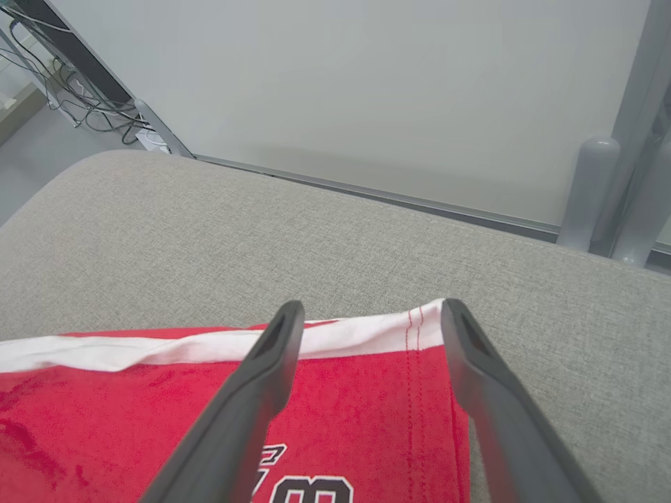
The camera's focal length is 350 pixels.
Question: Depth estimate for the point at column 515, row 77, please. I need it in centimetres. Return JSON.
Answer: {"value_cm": 35}

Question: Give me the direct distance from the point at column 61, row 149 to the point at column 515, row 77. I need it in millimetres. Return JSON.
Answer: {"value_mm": 1816}

